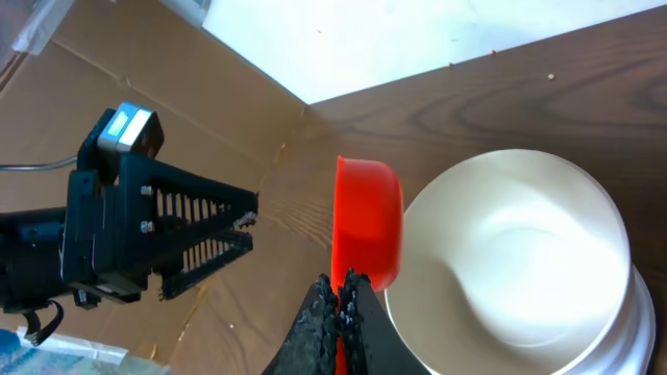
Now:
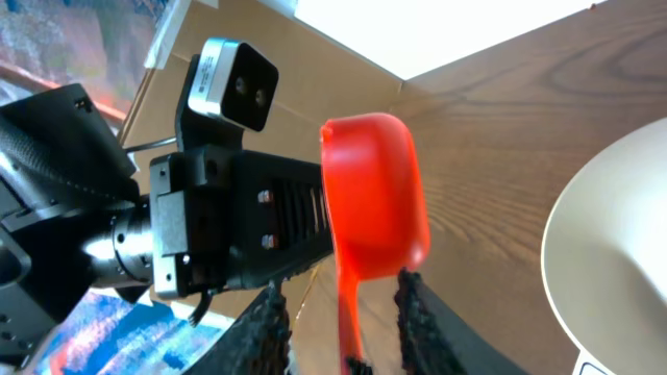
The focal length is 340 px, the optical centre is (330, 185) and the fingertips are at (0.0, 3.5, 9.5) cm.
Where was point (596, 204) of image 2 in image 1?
[429, 221]
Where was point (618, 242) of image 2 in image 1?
[444, 256]
